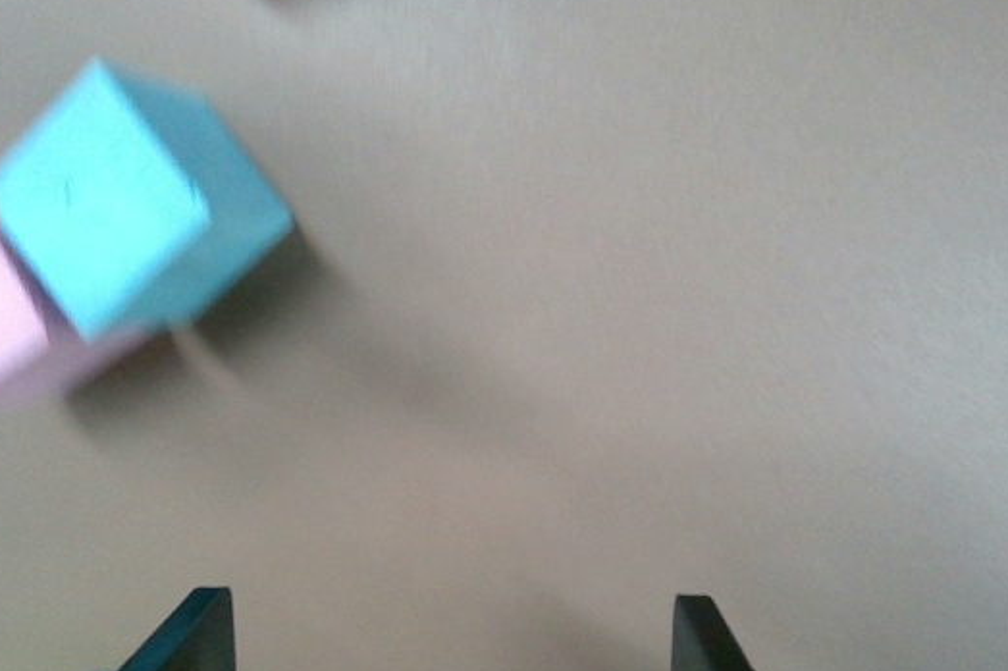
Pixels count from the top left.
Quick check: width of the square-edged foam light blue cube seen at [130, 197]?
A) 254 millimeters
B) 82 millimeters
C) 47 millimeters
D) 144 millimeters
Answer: B)
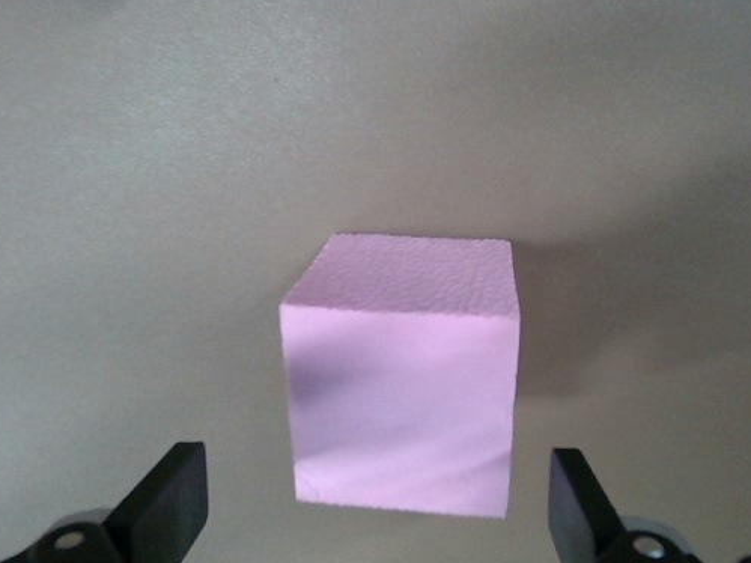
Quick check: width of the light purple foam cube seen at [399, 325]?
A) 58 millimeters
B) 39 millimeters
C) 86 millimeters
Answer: A)
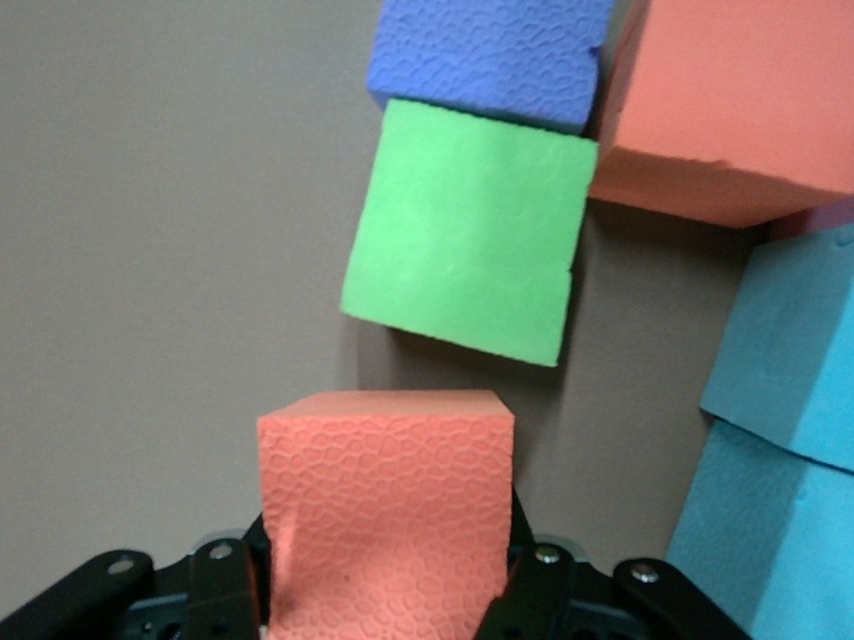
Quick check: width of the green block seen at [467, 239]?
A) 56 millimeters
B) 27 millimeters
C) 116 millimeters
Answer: A)
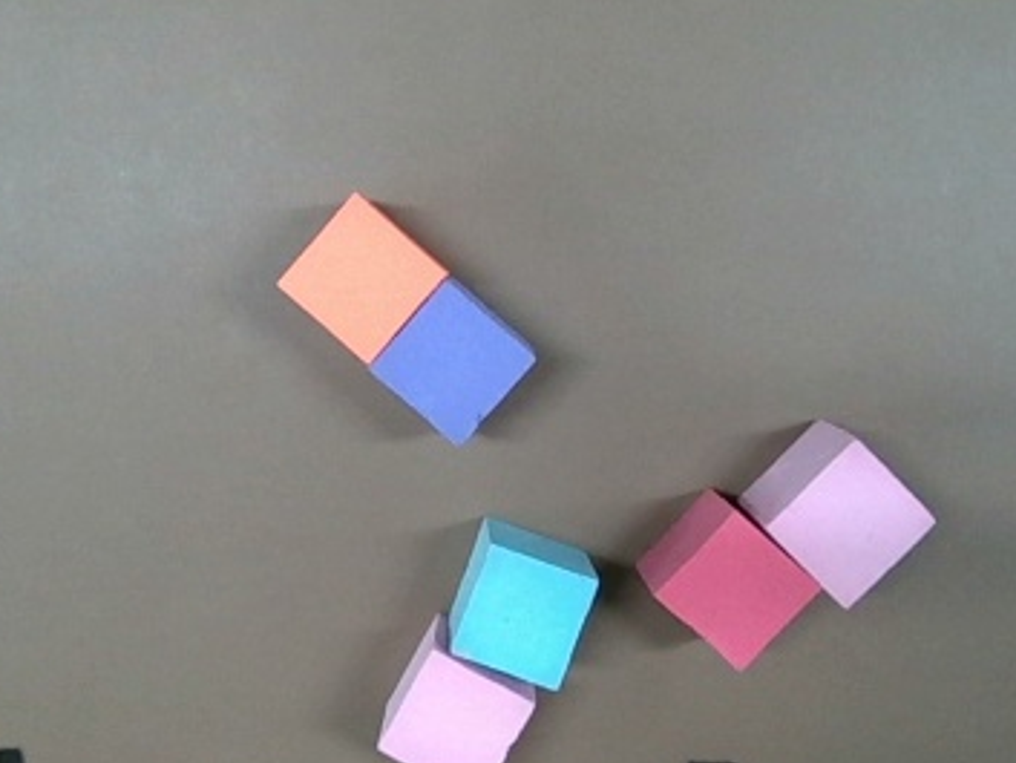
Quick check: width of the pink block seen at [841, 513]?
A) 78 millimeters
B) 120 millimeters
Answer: A)
